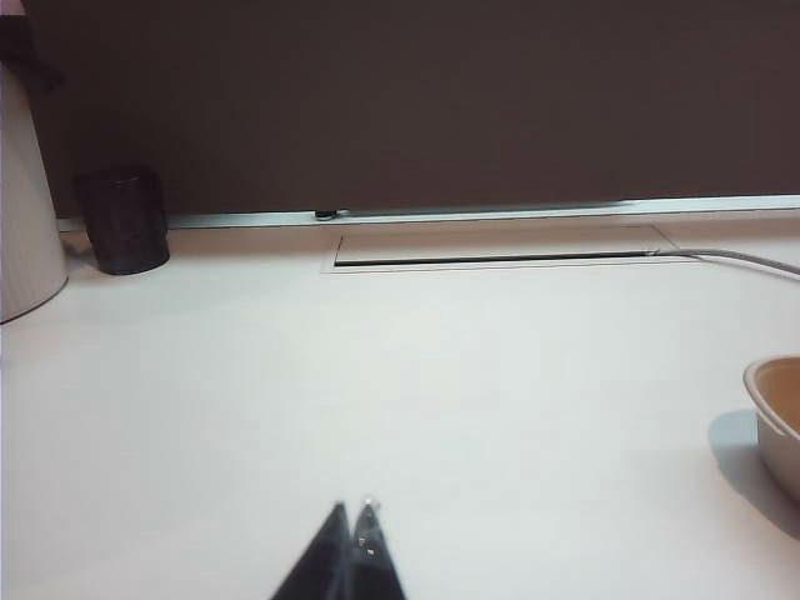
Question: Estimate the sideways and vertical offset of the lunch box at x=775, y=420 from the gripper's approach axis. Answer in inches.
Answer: Shift 7.5 inches right and 4.3 inches down.

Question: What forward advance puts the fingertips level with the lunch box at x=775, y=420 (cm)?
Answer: Close to 15.7 centimetres.

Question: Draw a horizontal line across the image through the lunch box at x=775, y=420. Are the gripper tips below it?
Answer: Yes.

